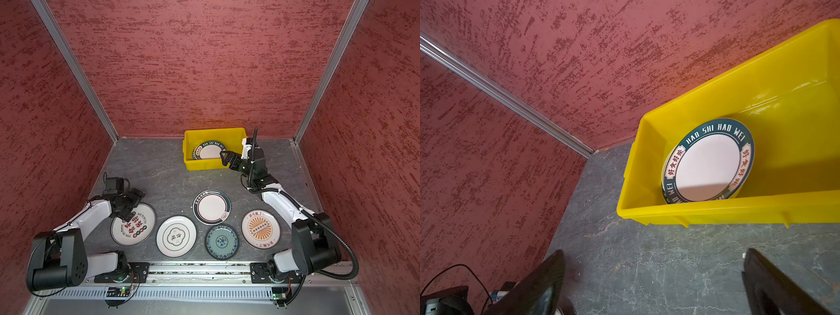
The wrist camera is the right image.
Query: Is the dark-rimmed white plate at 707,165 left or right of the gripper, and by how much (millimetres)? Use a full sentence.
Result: To line the gripper up with the dark-rimmed white plate at 707,165, it needs to move 99 mm to the right.
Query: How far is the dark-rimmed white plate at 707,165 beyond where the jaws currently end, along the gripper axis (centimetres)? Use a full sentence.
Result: Along where the gripper points, the separation between its tips and the dark-rimmed white plate at 707,165 is 23.1 cm.
